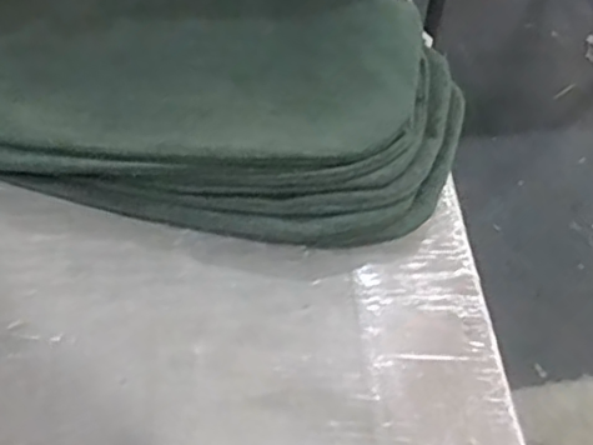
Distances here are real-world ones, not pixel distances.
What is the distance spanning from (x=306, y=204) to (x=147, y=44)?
238 millimetres

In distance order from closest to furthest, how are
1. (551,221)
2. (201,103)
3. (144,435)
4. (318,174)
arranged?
(144,435), (318,174), (201,103), (551,221)

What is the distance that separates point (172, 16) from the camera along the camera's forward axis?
2.354ft

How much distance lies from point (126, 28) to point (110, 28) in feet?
0.049

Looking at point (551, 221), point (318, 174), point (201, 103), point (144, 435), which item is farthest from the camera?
point (551, 221)

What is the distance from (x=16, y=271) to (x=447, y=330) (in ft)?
1.142

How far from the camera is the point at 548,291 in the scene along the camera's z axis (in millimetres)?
1456

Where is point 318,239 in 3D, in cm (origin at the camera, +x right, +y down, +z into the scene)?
(1.7, 1.3, 58.8)

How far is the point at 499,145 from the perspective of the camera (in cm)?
153.7

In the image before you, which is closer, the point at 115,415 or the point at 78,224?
the point at 115,415

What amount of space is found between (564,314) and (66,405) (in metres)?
1.115

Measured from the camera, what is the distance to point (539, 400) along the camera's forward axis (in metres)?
1.295

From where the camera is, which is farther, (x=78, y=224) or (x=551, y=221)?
(x=551, y=221)

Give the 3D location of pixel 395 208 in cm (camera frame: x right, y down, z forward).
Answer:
(7.7, -1.1, 59.9)

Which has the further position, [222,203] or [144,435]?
[222,203]

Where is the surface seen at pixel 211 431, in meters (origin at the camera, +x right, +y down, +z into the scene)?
(-0.061, 0.151, 0.535)

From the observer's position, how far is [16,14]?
69.0cm

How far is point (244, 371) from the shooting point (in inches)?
21.95

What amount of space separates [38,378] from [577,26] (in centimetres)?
162.0

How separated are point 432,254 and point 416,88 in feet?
0.473

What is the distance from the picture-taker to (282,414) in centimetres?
54.1

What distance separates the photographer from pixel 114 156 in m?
0.605

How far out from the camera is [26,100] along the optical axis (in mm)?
647
